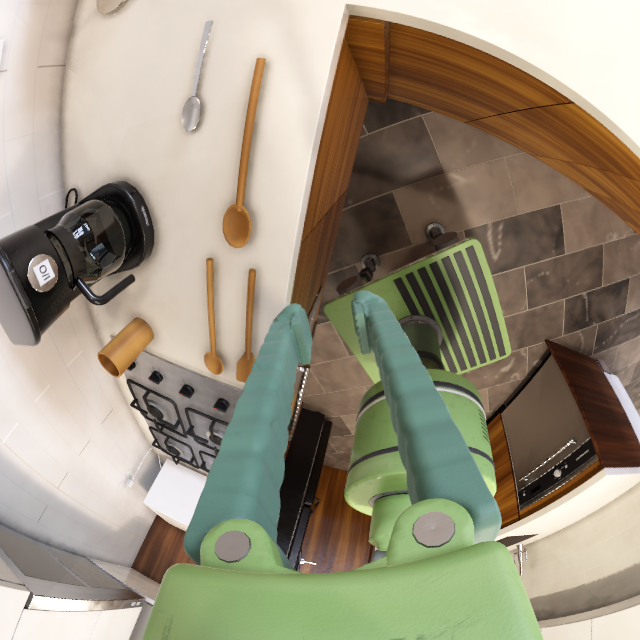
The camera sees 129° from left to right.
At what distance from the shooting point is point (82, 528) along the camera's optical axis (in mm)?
596

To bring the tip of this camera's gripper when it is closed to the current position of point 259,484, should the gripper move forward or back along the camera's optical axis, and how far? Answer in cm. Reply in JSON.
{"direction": "back", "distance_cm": 15.7}

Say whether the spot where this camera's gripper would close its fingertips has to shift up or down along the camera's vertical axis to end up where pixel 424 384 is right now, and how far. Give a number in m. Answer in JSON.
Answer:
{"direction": "down", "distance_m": 0.023}

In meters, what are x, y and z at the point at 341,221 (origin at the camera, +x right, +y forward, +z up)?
(0.104, 1.317, 0.475)

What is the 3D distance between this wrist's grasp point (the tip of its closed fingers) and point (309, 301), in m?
0.73

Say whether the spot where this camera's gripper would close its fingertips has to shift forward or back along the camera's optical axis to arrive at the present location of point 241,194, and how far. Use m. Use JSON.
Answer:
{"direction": "forward", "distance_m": 0.134}

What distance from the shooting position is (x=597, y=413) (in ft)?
3.02

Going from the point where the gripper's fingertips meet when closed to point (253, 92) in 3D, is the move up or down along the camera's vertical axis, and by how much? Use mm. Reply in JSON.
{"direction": "up", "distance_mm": 296}

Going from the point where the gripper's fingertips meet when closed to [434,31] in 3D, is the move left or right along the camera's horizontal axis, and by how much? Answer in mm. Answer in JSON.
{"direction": "right", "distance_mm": 141}

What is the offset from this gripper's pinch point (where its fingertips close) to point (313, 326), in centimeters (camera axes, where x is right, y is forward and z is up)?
(-4.1, 115.2, -2.9)

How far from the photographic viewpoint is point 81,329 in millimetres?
611

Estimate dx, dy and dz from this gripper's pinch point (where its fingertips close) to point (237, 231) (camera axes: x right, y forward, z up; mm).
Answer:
(-135, 176, 138)

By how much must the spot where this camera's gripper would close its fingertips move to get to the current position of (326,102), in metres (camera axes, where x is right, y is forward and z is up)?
(-0.001, 0.070, 0.293)

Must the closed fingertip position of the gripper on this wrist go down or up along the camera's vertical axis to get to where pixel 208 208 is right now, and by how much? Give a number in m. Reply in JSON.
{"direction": "up", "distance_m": 0.178}

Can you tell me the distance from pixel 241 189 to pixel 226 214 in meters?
0.05

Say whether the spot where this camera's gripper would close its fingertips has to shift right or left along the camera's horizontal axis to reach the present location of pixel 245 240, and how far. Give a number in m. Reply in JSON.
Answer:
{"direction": "left", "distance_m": 0.121}

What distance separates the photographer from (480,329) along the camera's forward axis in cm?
90.7

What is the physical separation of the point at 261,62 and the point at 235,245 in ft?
0.90

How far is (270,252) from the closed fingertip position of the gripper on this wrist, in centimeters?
23.5
